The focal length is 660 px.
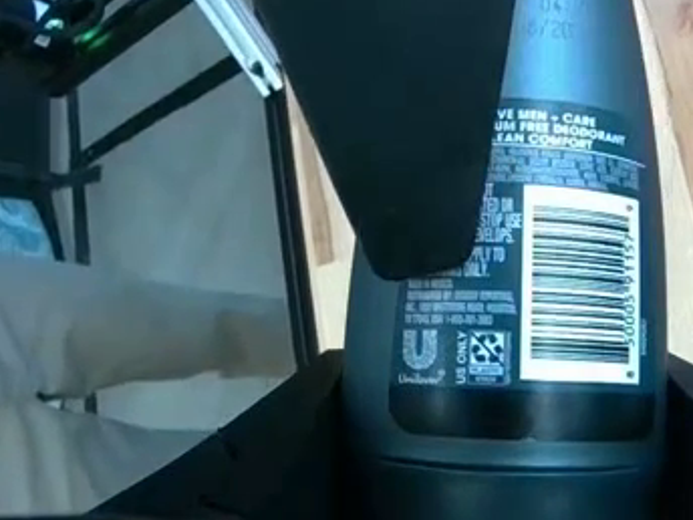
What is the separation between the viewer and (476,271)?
0.245 feet

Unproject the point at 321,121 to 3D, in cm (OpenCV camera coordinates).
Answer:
(-0.2, -1.4, 6.8)

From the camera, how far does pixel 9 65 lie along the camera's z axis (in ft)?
1.95

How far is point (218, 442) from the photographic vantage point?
0.07 m

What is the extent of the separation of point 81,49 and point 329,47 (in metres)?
0.60

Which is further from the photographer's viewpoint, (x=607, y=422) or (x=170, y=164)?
(x=170, y=164)

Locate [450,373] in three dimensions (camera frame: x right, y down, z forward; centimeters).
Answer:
(1.1, 1.2, 7.1)

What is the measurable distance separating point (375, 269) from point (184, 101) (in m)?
1.99

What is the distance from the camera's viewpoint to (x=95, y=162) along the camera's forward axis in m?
2.23

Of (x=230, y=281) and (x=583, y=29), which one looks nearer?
(x=583, y=29)

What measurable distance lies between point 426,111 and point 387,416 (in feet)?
0.11

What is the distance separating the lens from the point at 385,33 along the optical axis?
64mm

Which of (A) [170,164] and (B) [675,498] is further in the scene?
(A) [170,164]

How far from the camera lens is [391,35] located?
64mm

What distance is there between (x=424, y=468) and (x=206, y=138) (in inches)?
73.75

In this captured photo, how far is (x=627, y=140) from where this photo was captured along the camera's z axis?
7.6 centimetres

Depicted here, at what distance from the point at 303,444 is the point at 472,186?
1.35 inches

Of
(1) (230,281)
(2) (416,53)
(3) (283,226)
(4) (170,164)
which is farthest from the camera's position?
(4) (170,164)

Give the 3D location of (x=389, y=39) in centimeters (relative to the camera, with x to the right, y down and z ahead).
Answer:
(0.4, -2.1, 6.4)

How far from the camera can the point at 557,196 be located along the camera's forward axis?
0.07 metres

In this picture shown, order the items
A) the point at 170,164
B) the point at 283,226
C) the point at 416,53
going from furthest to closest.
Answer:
the point at 170,164 > the point at 283,226 > the point at 416,53

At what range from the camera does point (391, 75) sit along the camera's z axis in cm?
6.5
